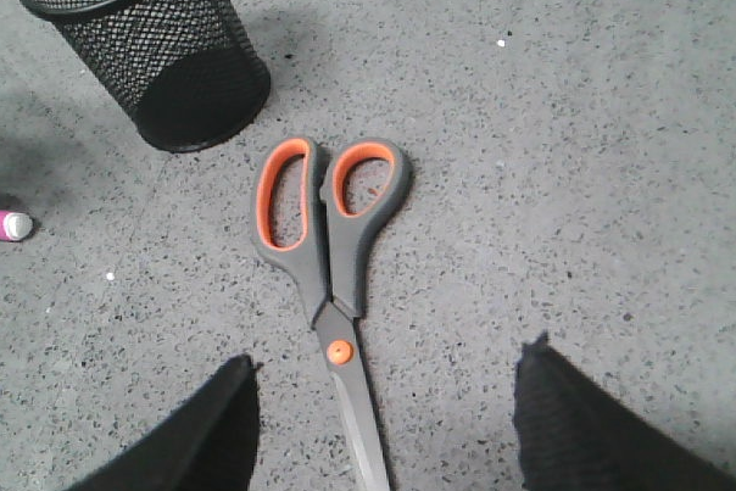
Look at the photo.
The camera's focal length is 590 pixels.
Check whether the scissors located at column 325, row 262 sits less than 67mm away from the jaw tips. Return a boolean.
False
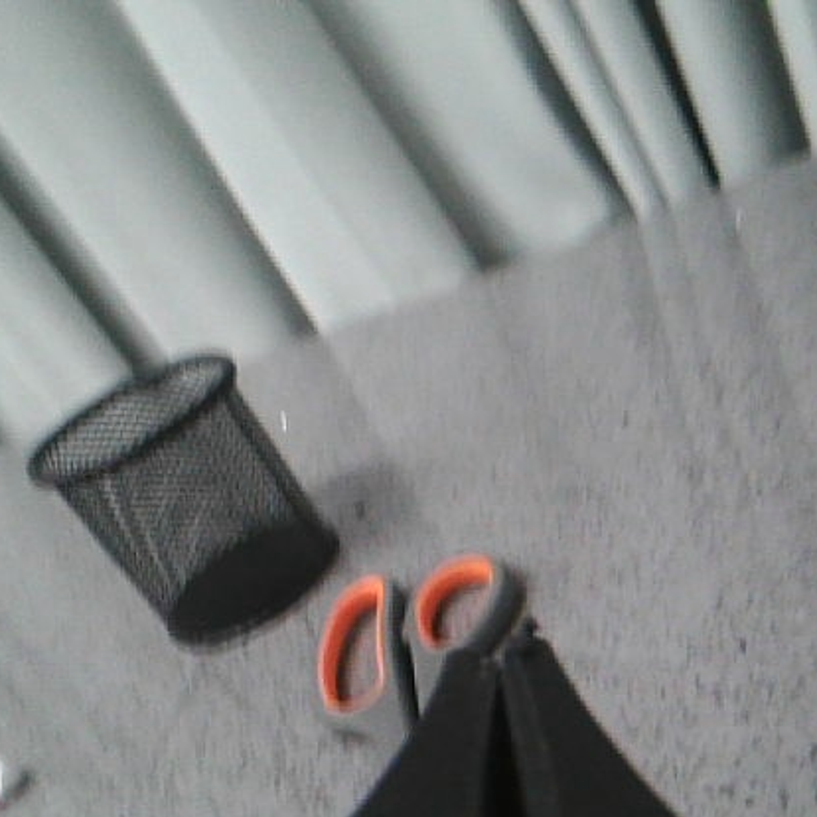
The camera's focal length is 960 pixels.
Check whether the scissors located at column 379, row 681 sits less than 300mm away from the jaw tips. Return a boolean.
True
